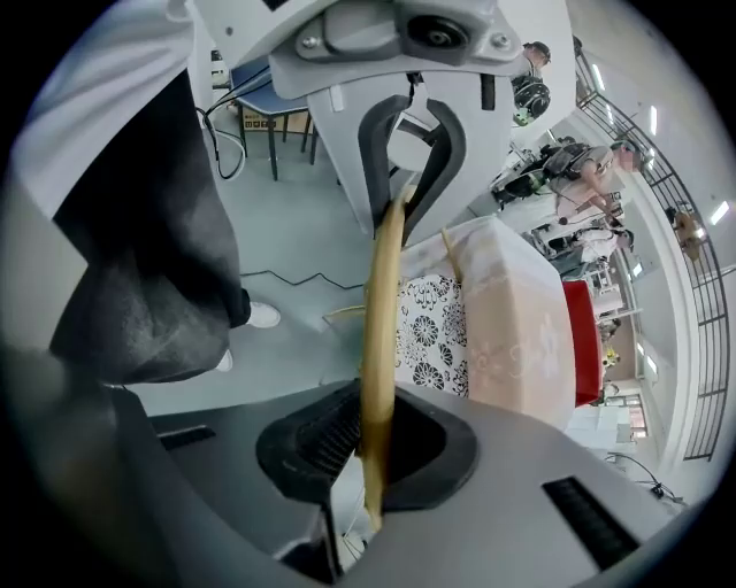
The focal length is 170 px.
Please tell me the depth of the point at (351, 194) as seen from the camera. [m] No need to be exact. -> 0.10 m
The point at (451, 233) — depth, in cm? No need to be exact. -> 44 cm
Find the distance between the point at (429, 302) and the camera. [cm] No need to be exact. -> 42 cm
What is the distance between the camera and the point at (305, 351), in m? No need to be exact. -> 0.71 m
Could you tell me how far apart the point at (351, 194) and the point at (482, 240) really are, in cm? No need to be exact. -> 37 cm
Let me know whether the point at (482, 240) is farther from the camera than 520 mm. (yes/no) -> no
